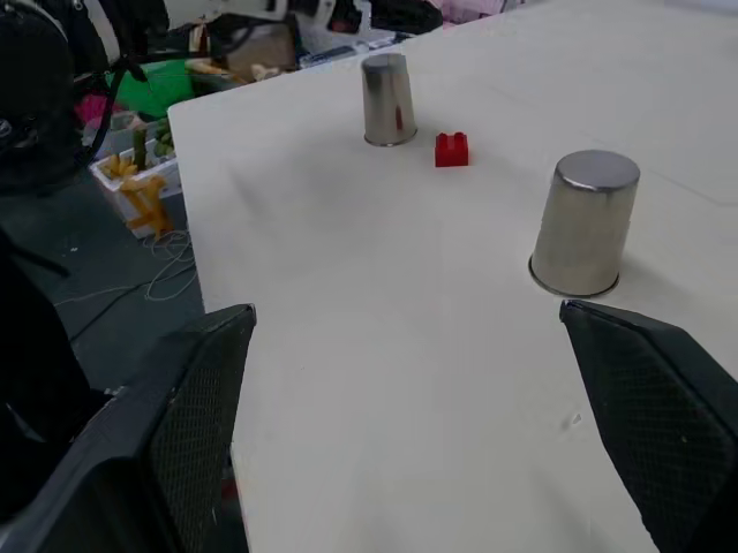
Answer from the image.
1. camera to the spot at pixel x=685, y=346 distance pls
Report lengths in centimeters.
7.3cm
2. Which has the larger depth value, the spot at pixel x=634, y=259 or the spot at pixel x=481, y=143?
the spot at pixel x=481, y=143
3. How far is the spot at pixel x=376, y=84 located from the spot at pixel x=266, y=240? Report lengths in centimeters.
19.1cm
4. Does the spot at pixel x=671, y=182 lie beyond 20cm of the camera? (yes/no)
yes
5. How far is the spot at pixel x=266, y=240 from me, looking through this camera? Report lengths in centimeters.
37.0cm
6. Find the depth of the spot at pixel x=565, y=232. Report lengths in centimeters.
26.5cm
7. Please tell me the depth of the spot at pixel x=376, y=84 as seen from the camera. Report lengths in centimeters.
43.7cm
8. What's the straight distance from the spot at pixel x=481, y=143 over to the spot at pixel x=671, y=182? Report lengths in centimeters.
16.3cm
